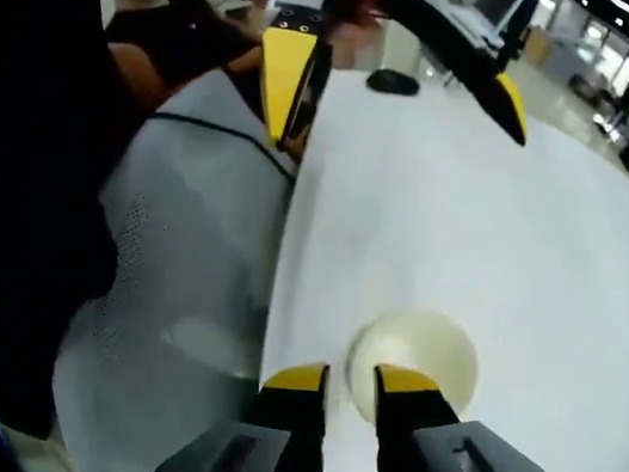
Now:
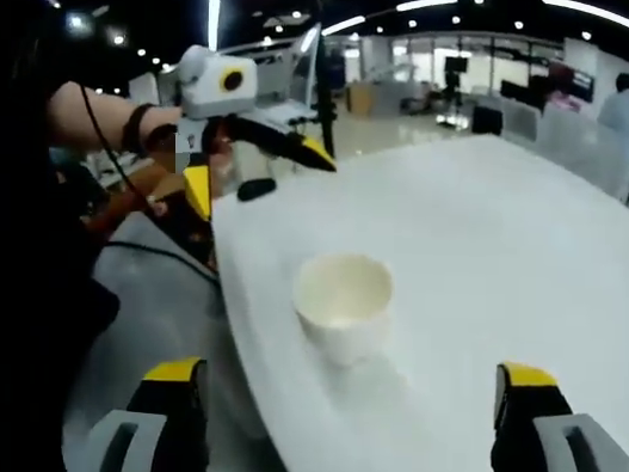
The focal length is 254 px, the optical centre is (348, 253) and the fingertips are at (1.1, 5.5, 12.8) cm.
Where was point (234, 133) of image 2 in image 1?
[392, 9]
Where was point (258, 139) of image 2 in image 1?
[428, 34]
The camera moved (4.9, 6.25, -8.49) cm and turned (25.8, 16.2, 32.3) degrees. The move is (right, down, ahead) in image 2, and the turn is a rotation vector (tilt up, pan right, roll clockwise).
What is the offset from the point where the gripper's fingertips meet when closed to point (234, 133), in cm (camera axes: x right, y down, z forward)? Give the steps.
In image 1: (392, 9)
Lens distortion: too large to triangulate
Depth by eye ≈ 24.0 cm
Right of the camera ≈ -12.8 cm
Down from the camera ≈ -13.5 cm
From the fingertips = (right, down, depth) − fingertips = (-12.8, -13.5, 24.0) − (1.1, 5.5, 12.8) = (-13.9, -19.0, 11.2) cm
Between the fingers? no
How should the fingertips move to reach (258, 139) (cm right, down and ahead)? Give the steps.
In image 1: (428, 34)
Lens distortion: too large to triangulate
Depth by eye ≈ 24.5 cm
Right of the camera ≈ -9.9 cm
Down from the camera ≈ -12.5 cm
From the fingertips = (right, down, depth) − fingertips = (-9.9, -12.5, 24.5) − (1.1, 5.5, 12.8) = (-11.0, -18.0, 11.7) cm
Between the fingers? no
